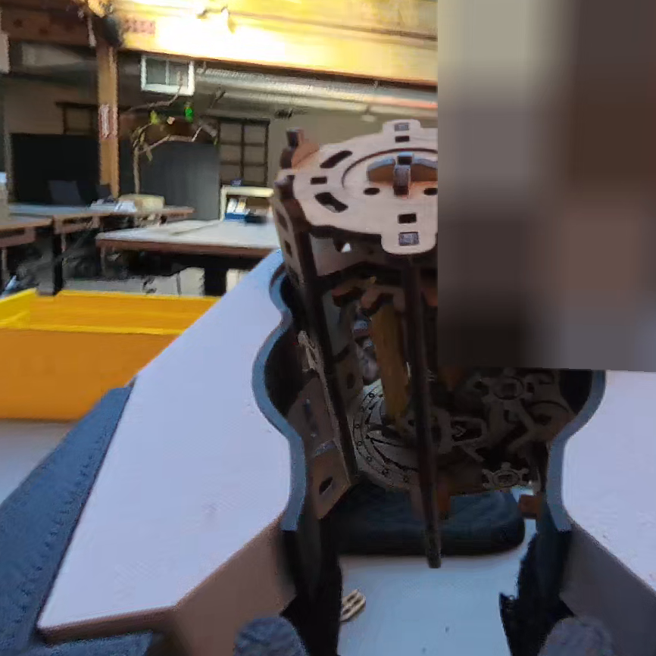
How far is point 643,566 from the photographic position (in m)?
0.062

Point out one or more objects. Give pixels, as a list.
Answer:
- dark brown wooden gear model (380,283)

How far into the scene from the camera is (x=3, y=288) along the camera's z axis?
433.1cm

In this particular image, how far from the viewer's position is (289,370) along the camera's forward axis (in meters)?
0.108

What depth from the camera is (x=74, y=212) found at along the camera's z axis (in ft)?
16.358

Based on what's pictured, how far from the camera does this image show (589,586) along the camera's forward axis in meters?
0.066

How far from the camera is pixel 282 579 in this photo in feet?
0.249
